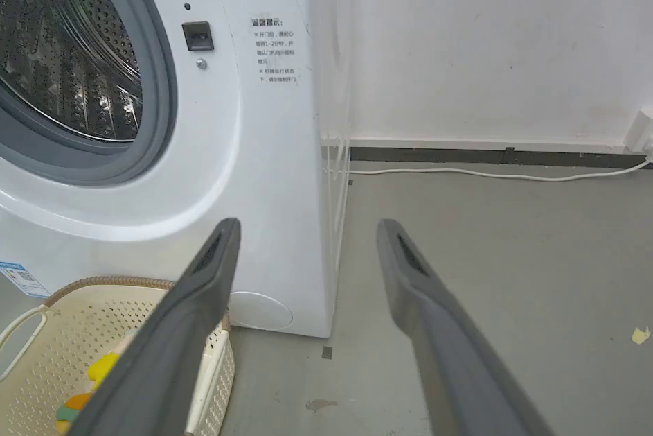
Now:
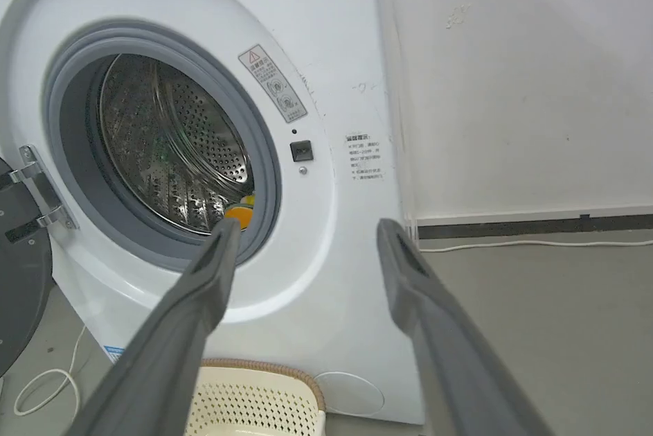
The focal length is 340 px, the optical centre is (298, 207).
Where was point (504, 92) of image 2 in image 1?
[458, 4]
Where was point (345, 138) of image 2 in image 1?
[250, 22]
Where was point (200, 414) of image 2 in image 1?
[106, 329]
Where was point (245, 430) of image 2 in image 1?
hidden
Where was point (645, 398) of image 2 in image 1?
[528, 319]
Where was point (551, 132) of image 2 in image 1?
[496, 57]
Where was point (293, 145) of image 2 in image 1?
[188, 27]
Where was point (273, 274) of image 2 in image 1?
[175, 191]
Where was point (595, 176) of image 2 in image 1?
[528, 110]
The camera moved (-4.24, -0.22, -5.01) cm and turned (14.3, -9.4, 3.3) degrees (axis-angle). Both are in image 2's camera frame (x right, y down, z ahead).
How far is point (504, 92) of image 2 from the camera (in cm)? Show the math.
In image 1: (458, 4)
Lens distortion: small
Corrected for the turn = (458, 4) rotated by (-14.3, 9.4, -3.3) degrees = (499, 84)
Shift in y = 84 - 92 = -8 px, too small to triangulate
Depth: about 73.0 cm
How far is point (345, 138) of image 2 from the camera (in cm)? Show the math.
In image 1: (250, 22)
Lens distortion: small
Corrected for the turn = (250, 22) rotated by (-14.3, 9.4, -3.3) degrees = (301, 123)
Shift in x = 301 - 345 = -44 px
Pixels from centre = 301 - 298 = 3 px
Depth = (focal length * move right - pixels from centre * move ahead) / shift = (340 * (-4.24) - 3 * (-5.01)) / (-44) = (-1441.6 - (-15.03)) / (-44) = -1426.57 / (-44) = 32.4 cm
